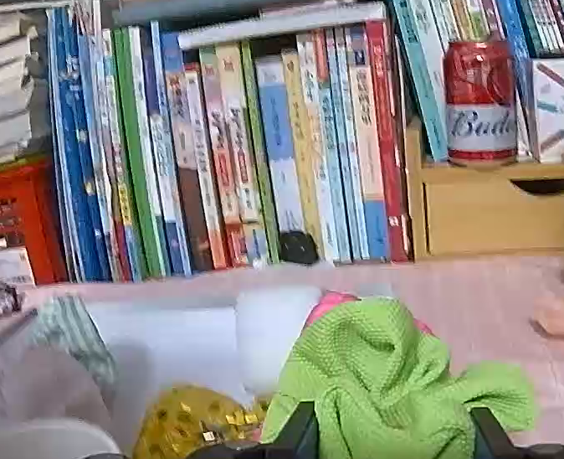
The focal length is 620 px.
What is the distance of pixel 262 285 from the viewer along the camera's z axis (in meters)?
0.58

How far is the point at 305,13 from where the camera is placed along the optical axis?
565 mm

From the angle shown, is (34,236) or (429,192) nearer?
(429,192)

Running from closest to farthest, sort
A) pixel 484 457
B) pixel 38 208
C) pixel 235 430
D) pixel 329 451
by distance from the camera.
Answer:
pixel 484 457, pixel 329 451, pixel 235 430, pixel 38 208

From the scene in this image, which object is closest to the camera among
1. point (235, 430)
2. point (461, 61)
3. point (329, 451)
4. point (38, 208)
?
point (329, 451)

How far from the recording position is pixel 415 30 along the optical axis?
0.57 meters

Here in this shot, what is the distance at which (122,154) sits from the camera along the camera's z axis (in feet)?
2.06

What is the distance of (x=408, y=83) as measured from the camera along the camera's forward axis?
58.4cm

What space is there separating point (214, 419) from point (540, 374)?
7.84 inches

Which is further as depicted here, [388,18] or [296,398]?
[388,18]

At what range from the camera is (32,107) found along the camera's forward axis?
593 mm

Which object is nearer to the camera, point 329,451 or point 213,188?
point 329,451

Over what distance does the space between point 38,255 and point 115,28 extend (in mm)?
245

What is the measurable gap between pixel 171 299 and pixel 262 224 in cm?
12.5

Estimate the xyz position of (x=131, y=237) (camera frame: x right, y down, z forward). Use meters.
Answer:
(-0.159, 0.007, 0.648)

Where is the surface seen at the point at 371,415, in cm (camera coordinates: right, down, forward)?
(1.8, 4.0, 12.8)

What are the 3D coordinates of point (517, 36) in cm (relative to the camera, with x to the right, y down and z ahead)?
(22.6, -19.4, 56.4)

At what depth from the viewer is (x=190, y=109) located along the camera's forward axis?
616 mm

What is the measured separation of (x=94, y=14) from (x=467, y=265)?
0.44 m

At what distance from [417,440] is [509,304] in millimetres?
361

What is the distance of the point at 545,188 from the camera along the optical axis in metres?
0.54

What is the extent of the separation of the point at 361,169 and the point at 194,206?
0.18 metres

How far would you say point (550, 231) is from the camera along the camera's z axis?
1.774ft
